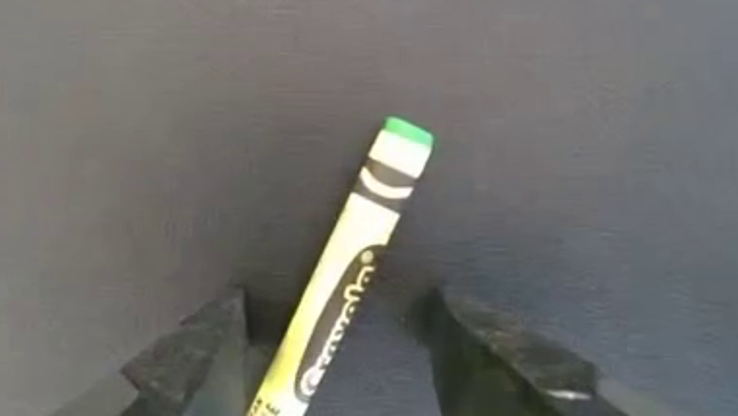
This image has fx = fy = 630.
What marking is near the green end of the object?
There is a dark band with a pale wavy stripe running through it.
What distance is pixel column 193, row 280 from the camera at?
Approximately 0.104 metres.
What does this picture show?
A Crayola crayon with a green end and a pale yellowish wrapper lies on a plain dark grey surface between two dark gripper jaws.
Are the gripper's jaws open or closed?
Open
